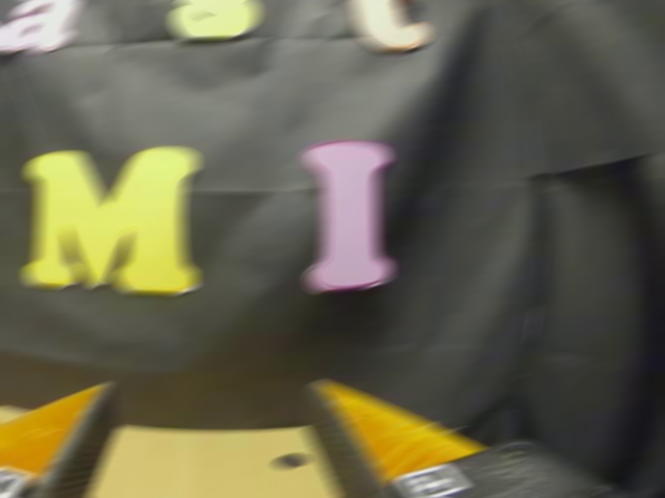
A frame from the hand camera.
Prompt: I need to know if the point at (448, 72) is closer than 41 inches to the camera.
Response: yes

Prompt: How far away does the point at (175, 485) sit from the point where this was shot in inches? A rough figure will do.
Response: It's about 19 inches away.

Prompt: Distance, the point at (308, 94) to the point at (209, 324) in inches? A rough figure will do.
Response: My estimate is 21 inches.

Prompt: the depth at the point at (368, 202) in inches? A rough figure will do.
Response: Looks like 28 inches.

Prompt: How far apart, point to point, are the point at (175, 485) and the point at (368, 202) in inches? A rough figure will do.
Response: It comes to 25 inches.

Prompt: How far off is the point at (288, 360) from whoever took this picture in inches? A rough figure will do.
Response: Maybe 28 inches.

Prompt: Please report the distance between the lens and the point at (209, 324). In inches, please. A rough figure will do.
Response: I'd say 26 inches.

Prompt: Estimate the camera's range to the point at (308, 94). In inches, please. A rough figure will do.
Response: Its depth is about 28 inches.

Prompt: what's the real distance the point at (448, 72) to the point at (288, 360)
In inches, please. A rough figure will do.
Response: Just about 30 inches.

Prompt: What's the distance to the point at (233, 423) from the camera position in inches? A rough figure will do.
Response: I'd say 27 inches.

